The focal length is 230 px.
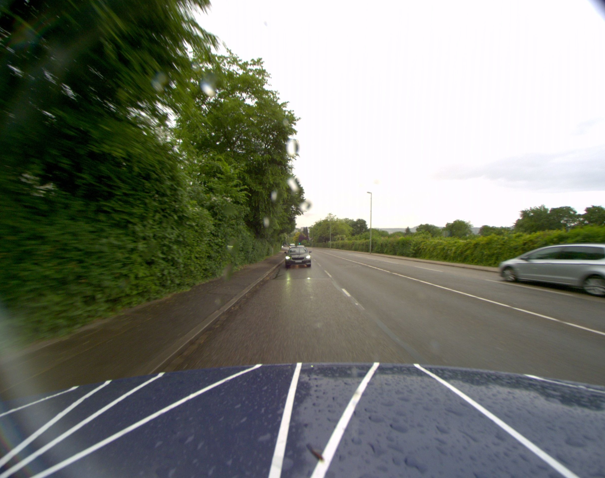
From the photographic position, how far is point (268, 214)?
57.8 feet

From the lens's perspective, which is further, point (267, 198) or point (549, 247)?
point (267, 198)

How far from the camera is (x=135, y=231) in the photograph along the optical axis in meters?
4.86

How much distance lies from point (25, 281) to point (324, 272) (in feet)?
39.7

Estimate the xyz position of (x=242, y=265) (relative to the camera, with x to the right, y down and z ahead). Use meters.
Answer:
(-4.04, 1.82, 15.23)

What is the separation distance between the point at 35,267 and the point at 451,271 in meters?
17.5

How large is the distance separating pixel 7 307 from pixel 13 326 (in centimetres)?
112

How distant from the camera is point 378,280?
1018 cm

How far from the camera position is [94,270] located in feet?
12.6

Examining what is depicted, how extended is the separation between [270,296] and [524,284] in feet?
34.4

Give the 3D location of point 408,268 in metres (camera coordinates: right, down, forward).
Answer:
(7.16, 2.01, 15.41)

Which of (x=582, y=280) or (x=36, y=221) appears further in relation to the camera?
(x=582, y=280)

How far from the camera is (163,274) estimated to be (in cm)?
578

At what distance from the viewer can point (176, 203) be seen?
5799 mm

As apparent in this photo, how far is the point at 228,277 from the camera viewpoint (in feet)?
35.9

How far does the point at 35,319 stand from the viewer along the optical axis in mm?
2955

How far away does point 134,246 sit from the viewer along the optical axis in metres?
4.82

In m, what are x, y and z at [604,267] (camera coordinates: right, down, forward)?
(8.54, 0.82, 6.53)

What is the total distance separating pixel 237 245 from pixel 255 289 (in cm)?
455

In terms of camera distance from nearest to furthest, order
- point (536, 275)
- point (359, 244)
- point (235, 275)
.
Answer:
point (536, 275) < point (235, 275) < point (359, 244)

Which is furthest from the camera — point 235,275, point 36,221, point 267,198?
point 267,198

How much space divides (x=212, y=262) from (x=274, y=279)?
322 cm

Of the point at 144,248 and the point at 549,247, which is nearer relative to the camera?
the point at 144,248
